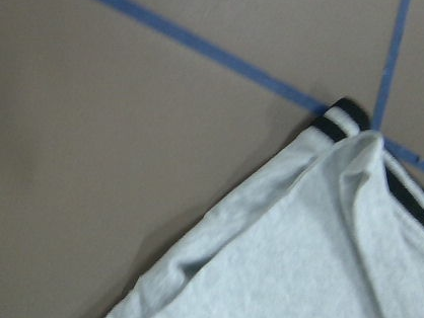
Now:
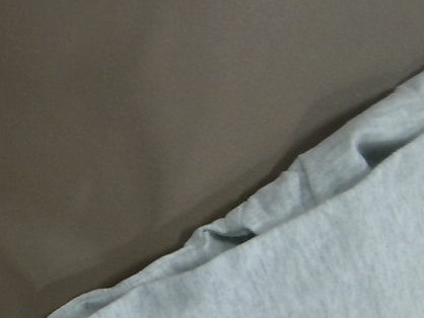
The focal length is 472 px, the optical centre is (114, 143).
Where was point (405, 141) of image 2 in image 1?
[208, 258]
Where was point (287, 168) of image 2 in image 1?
[132, 288]
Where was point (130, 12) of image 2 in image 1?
[0, 206]
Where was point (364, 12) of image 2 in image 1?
[171, 170]
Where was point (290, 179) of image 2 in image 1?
[133, 298]
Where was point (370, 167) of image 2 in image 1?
[186, 281]
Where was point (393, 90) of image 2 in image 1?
[203, 216]
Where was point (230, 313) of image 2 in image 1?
out of view
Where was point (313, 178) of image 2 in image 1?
[147, 296]
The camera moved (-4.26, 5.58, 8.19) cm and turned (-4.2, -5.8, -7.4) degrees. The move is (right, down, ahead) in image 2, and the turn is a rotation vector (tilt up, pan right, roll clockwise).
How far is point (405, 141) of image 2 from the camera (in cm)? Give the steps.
Same point in image 1: (208, 258)
Lens distortion: small
Corrected for the turn = (208, 258) rotated by (4.2, 5.8, 7.4) degrees = (243, 239)
Disparity in x = 243 - 405 = -162 px
Pixels from centre = 243 - 114 = 129 px
Depth = (focal length * move right - pixels from centre * move ahead) / disparity = (472 * (-4.26) - 129 * 8.19) / (-162) = (-2010.72 - 1056.51) / (-162) = -3067.23 / (-162) = 18.9 cm
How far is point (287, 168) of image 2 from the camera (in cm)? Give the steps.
Same point in image 1: (132, 288)
Lens distortion: small
Corrected for the turn = (132, 288) rotated by (4.2, 5.8, 7.4) degrees = (163, 256)
Disparity in x = 163 - 287 = -124 px
Pixels from centre = 163 - 114 = 49 px
Depth = (focal length * move right - pixels from centre * move ahead) / disparity = (472 * (-4.26) - 49 * 8.19) / (-124) = (-2010.72 - 401.31) / (-124) = -2412.03 / (-124) = 19.5 cm
